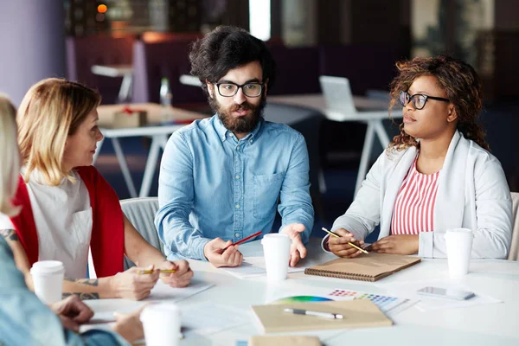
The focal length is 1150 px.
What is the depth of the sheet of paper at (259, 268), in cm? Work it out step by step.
Opposite edges: (230, 274), (305, 266)
True span ≈ 18.8 cm
Apparent span = √((305 − 230)² + (274 − 266)²) = 75 px
Distance = focal length × true span / apparent span = 1150 × 18.8 / 75 = 288.3 cm
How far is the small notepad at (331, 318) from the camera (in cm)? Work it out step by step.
Opposite edges: (257, 318), (383, 312)
True span ≈ 26.8 cm
Apparent span = √((383 − 257)² + (318 − 312)²) = 126 px
Distance = focal length × true span / apparent span = 1150 × 26.8 / 126 = 244.6 cm
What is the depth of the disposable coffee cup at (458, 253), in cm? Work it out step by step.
Opposite edges: (457, 228), (463, 276)
True span ≈ 11.7 cm
Apparent span = √((463 − 457)² + (276 − 228)²) = 48 px
Distance = focal length × true span / apparent span = 1150 × 11.7 / 48 = 280.3 cm
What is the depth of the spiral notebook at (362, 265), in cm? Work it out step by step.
Opposite edges: (309, 267), (410, 266)
True span ≈ 24.9 cm
Apparent span = √((410 − 309)² + (267 − 266)²) = 101 px
Distance = focal length × true span / apparent span = 1150 × 24.9 / 101 = 283.5 cm
